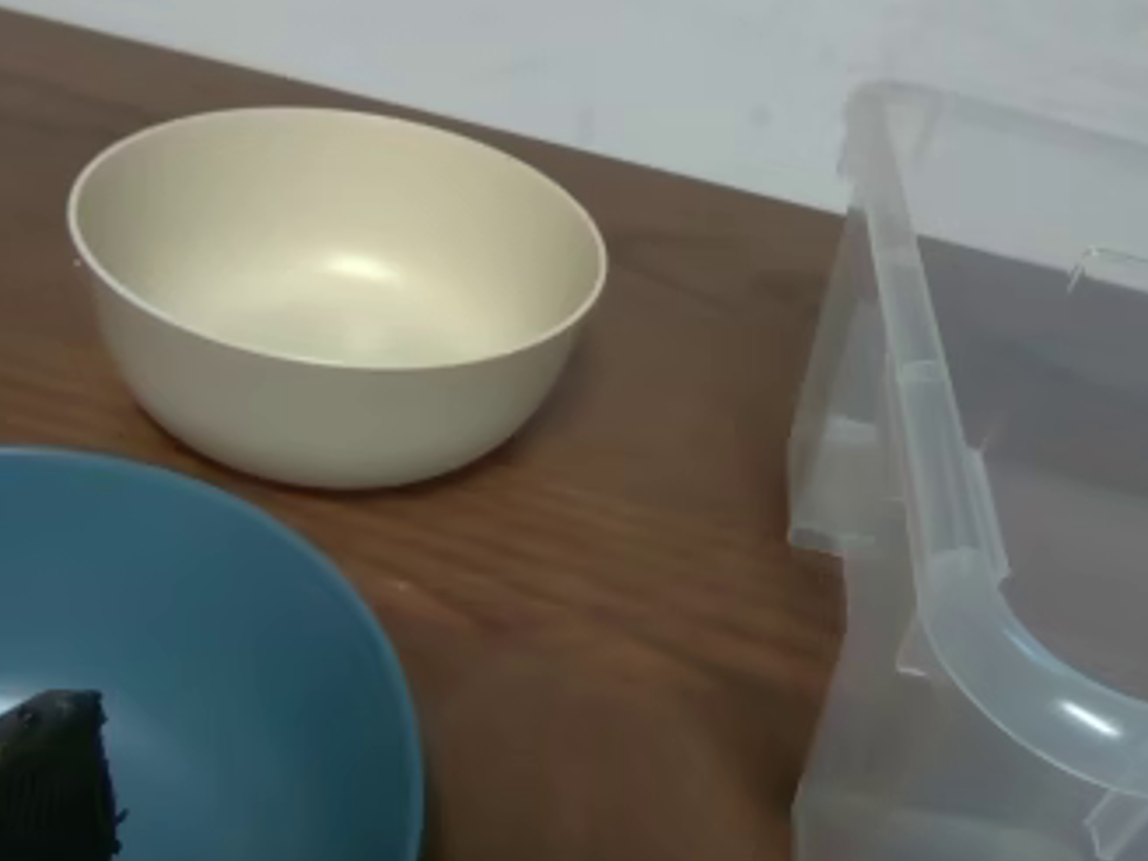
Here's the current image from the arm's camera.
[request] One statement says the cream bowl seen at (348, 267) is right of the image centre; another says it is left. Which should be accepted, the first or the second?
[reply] the second
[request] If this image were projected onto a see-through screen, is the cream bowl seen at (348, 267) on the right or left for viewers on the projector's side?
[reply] left
